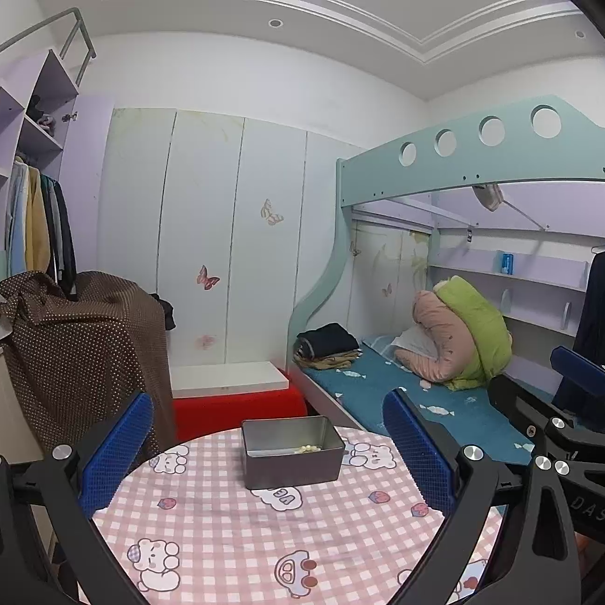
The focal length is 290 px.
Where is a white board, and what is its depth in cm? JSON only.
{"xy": [272, 156], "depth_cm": 153.4}
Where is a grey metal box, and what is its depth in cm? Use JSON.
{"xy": [272, 463], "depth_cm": 35.9}
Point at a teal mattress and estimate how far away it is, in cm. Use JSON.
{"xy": [360, 387], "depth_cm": 134.1}
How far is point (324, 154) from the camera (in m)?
1.63
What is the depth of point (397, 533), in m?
0.27
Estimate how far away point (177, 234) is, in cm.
146.6
